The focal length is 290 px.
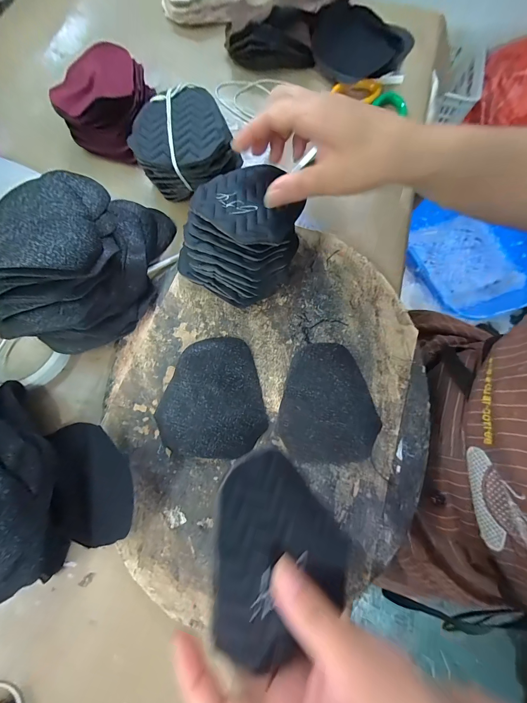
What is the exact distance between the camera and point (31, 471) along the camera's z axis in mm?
203

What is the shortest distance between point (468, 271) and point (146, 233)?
125.5 centimetres

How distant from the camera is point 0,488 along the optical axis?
0.610 feet

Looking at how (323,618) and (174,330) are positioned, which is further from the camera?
(174,330)

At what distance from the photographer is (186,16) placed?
380 millimetres

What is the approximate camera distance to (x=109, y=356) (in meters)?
0.28

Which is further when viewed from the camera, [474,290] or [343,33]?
[474,290]

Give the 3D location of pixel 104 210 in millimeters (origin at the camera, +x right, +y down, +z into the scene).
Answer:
(-144, -128, 258)

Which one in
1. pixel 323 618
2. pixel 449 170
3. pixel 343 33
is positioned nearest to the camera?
pixel 323 618

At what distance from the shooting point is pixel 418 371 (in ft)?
0.89

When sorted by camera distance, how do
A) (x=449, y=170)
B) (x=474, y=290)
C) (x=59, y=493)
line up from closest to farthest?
1. (x=449, y=170)
2. (x=59, y=493)
3. (x=474, y=290)

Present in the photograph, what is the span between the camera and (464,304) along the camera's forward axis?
41.39 inches

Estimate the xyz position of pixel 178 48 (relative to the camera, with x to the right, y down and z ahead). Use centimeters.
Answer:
(-11.3, -40.2, 38.0)

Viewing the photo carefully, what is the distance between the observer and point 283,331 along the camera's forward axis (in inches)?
10.92

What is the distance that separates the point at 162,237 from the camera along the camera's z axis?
0.31 meters

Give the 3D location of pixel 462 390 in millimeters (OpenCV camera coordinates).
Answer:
(202, 40, 290)

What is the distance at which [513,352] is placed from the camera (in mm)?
240

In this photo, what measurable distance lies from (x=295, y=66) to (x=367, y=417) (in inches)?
17.92

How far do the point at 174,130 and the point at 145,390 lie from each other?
0.25 m

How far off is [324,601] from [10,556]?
0.20 m

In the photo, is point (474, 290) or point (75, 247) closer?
point (75, 247)

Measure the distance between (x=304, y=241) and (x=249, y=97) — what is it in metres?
0.23

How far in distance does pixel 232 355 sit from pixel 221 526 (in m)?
0.14
